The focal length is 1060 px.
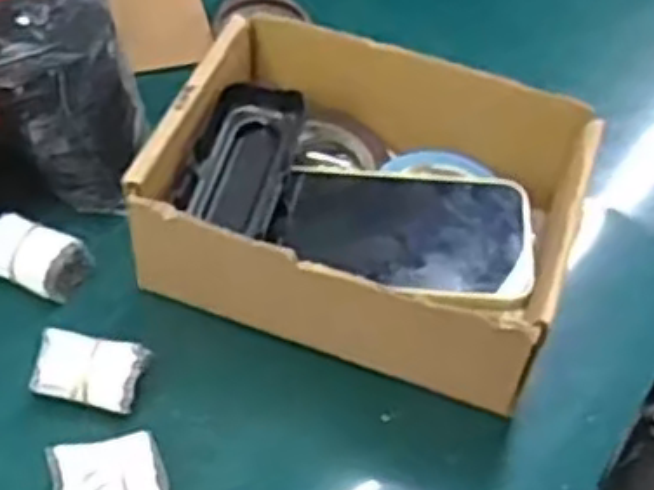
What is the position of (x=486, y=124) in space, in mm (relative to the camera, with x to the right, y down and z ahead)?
(94, -72, 631)

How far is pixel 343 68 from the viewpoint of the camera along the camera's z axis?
2.116 ft

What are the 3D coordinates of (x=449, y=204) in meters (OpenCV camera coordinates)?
(0.068, -0.023, 0.596)

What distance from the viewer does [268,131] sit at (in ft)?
1.991

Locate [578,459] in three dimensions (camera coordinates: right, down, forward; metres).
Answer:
(0.128, 0.109, 0.557)

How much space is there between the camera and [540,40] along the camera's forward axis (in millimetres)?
812

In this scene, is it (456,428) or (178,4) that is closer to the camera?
(456,428)

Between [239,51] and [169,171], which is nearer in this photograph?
[169,171]

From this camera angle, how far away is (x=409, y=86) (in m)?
0.639

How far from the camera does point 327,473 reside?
0.529 m

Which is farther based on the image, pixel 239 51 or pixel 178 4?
pixel 178 4

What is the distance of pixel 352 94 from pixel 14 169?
0.209 m

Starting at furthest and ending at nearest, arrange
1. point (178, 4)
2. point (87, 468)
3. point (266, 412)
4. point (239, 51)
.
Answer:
point (178, 4), point (239, 51), point (266, 412), point (87, 468)

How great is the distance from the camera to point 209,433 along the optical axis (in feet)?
1.761

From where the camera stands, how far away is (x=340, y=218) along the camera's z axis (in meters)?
0.595

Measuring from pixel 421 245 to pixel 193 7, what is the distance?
0.289 meters

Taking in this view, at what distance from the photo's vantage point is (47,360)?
52.7 cm

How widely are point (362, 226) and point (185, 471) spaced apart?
0.541ft

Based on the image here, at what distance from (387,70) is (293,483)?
0.257 m

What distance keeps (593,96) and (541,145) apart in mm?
212

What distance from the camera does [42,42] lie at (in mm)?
514

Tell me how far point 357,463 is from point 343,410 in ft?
0.100

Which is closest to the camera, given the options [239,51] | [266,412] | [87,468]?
[87,468]
